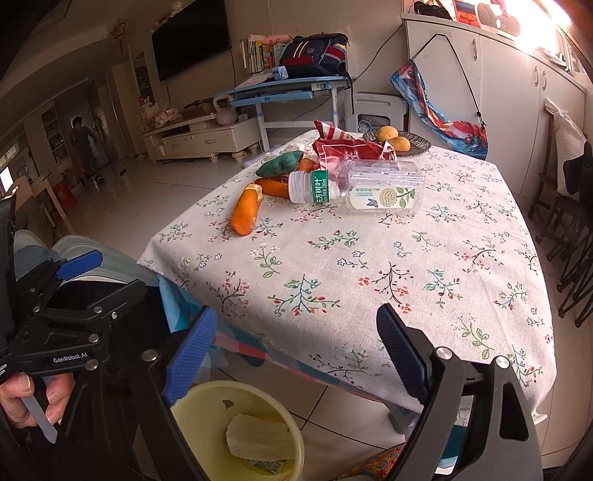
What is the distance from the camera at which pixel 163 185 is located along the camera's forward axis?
1.680 m

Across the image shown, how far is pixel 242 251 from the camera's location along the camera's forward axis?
9.23 inches

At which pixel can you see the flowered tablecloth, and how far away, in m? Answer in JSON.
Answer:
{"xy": [371, 266], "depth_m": 0.202}

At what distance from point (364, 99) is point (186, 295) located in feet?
4.258

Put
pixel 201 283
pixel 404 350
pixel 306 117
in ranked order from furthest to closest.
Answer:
pixel 306 117, pixel 201 283, pixel 404 350

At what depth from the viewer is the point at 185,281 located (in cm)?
24.4

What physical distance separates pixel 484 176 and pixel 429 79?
91.9 cm

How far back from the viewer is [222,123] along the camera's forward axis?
1.488 m

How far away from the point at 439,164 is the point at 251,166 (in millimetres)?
369

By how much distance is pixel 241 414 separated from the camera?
40.3 cm

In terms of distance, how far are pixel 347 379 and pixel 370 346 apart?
50mm

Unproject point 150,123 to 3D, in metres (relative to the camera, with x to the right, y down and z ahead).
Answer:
(-1.654, -1.414, 1.905)

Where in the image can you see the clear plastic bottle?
(361,187)

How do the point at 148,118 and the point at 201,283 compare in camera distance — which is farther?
the point at 148,118

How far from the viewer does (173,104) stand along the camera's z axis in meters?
1.992

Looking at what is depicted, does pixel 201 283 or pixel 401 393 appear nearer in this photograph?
pixel 401 393

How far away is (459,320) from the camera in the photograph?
0.143m

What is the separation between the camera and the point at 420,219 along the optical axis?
0.809 feet

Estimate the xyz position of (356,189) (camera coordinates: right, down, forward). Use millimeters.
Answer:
(66, -64, 239)
